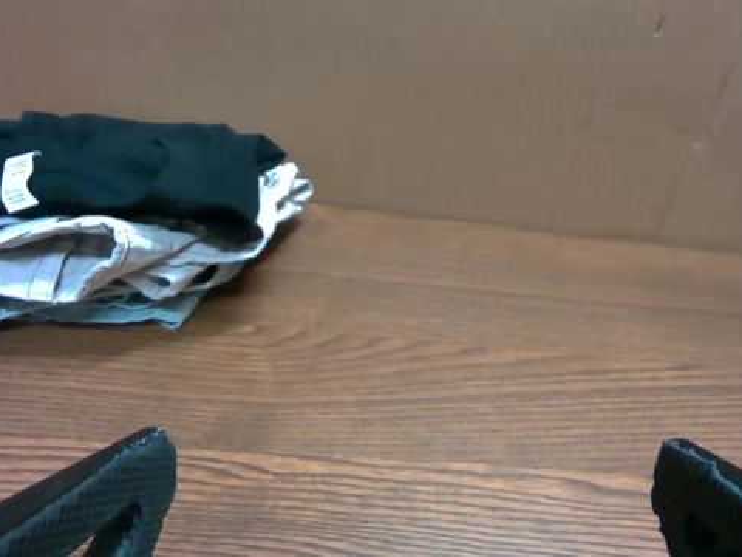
Operator: By how much should the gripper move forward to bring its tips level with the small white tag? Report lengths in inches. Digits only.
Robot: 9.0
Operator: What's the horizontal offset of the small white tag from the tool tip in this view? Report lengths in inches.
Robot: left: 9.6
Operator: how much to nudge the hand left or right for the dark cloth located at (124, 169)
Report lengths in inches.
Robot: left: 7.1
Operator: How far should I advance the hand so its fingertips are level with the dark cloth located at (124, 169)? Report lengths in inches. Digits only.
Robot: 9.1
